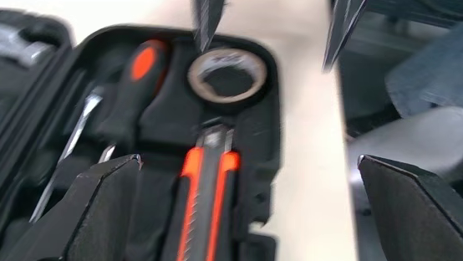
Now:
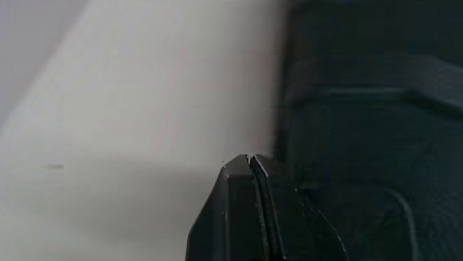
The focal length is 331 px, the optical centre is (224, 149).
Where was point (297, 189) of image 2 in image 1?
on the gripper
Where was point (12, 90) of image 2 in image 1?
out of view
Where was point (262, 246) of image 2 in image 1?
on the gripper
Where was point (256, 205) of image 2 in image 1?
on the gripper
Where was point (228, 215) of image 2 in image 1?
on the gripper
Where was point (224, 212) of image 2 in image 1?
on the gripper
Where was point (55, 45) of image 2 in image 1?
out of view
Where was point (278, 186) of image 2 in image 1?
on the gripper
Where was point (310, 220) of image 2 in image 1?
on the gripper
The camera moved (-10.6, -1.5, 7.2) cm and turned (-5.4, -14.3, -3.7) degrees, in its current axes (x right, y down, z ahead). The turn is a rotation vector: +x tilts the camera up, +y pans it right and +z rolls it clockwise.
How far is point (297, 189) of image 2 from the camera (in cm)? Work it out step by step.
Match in image 1: it moves with the camera, so can't triangulate
Depth by eye ≈ 7.3 cm
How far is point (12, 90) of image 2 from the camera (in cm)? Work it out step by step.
Match in image 1: out of view, so can't triangulate
Depth by eye ≈ 18.9 cm
